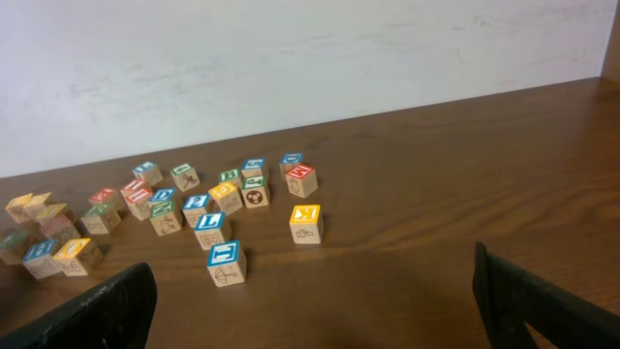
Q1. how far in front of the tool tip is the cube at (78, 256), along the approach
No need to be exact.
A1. Looks like 21 cm.

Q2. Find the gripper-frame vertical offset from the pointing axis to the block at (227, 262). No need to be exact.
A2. Move the gripper 13 cm down.

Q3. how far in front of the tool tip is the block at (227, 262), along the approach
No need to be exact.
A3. Looks like 16 cm.

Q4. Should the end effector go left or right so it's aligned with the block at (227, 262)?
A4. left

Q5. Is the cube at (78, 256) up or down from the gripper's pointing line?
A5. It's down.

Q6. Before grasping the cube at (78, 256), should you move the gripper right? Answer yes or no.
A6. no

